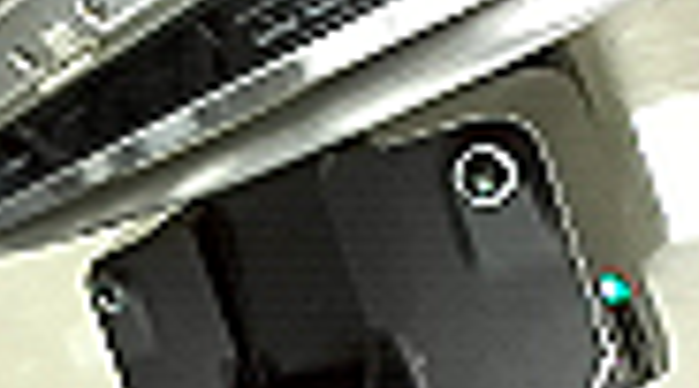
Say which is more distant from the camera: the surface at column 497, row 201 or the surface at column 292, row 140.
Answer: The surface at column 497, row 201.
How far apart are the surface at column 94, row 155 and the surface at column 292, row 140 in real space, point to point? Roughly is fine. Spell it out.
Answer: Nine centimetres.
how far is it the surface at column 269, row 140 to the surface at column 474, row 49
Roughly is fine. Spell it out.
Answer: Ten centimetres.
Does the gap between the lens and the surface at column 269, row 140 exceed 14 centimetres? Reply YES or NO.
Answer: YES.
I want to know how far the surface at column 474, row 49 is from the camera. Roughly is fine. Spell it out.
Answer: Thirty-one centimetres.
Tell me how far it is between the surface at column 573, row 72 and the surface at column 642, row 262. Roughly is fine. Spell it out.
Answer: Twenty-five centimetres.
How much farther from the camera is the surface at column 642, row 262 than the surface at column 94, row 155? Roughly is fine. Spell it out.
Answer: Fifty-seven centimetres.
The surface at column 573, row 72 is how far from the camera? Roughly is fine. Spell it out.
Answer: Eighty-four centimetres.
